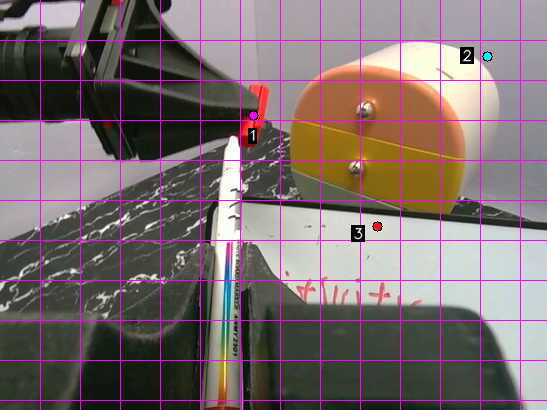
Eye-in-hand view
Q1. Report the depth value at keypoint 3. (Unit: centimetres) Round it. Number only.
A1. 30

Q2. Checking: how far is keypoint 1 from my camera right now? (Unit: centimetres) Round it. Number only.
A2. 21

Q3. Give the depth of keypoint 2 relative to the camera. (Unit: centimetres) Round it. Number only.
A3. 57

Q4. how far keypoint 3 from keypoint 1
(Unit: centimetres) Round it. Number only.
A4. 15

